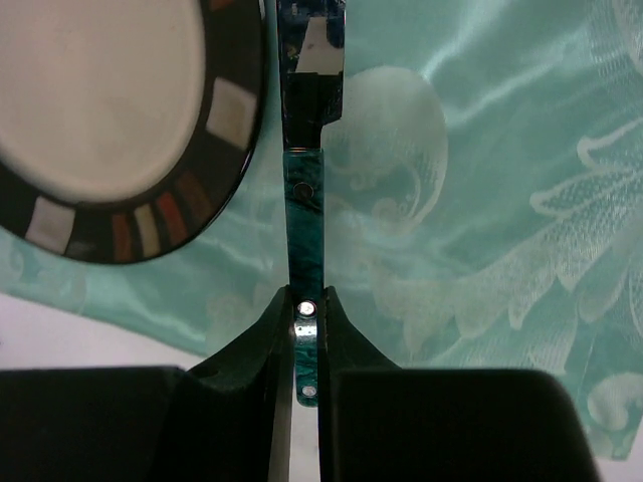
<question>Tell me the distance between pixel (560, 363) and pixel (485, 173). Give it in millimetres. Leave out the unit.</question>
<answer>102</answer>
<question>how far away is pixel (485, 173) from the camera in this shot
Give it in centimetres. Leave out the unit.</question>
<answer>16.4</answer>
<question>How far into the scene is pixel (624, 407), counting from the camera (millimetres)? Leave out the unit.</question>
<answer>190</answer>
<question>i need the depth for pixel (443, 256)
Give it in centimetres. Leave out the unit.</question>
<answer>18.4</answer>
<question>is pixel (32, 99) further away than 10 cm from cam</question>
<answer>Yes</answer>
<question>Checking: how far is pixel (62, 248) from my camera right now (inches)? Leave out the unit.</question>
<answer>8.7</answer>
